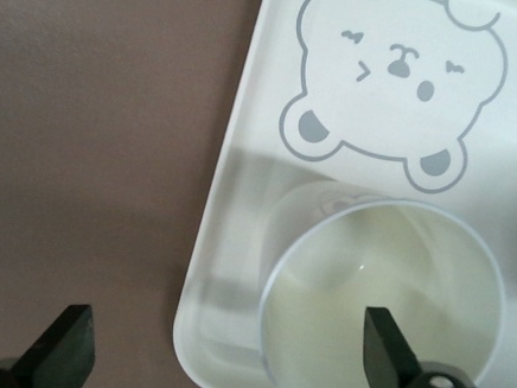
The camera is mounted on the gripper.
Prompt: Horizontally, relative to the cup at column 350, row 248, is the tray at column 497, row 123 left or right in the picture?
Response: right

Prompt: Hey, in this wrist-cam shot, is the cup at column 350, row 248 down or up from the tray at column 497, row 123?
Response: down

